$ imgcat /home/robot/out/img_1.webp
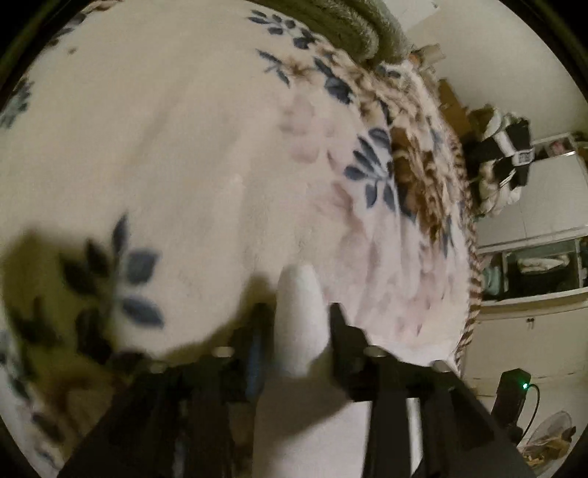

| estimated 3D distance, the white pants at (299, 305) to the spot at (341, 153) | 12.9cm. |
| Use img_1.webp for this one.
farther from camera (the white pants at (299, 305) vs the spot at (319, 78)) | The spot at (319, 78). |
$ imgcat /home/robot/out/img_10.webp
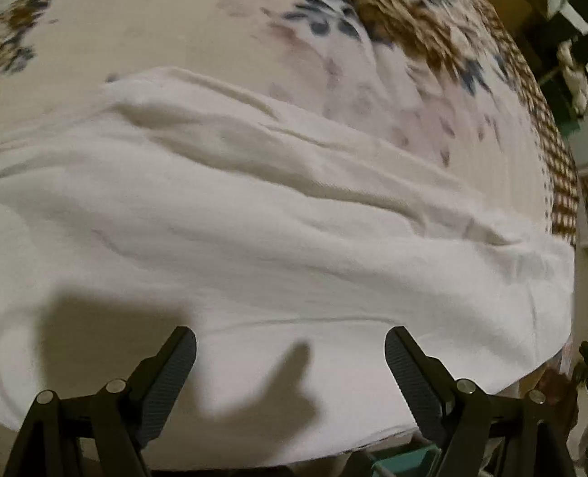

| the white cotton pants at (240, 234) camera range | 17.3cm. |
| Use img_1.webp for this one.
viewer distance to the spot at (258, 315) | 10.3cm. |
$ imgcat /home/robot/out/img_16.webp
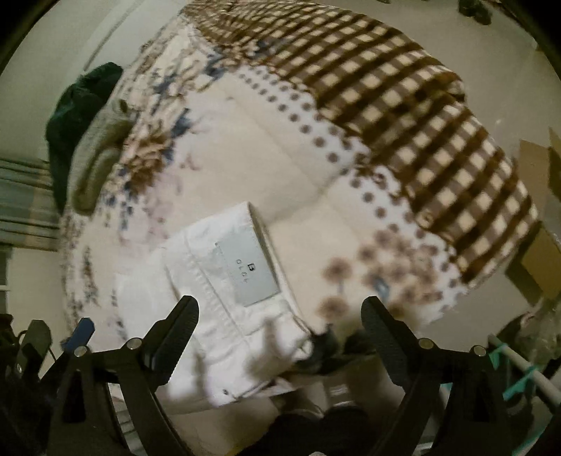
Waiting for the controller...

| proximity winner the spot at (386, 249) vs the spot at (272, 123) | The spot at (386, 249). |
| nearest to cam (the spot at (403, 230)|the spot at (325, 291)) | The spot at (403, 230). |
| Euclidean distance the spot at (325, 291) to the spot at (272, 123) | 18.7cm. |
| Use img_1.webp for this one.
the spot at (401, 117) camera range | 25.1cm. |
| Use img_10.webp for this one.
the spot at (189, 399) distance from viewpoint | 15.4cm. |
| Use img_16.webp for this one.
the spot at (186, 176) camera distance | 26.6cm. |
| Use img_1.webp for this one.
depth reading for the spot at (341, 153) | 16.7cm. |
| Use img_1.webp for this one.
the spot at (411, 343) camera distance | 21.3cm. |
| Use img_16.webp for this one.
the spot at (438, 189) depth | 16.1cm. |
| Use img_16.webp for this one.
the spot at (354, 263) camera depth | 19.6cm. |
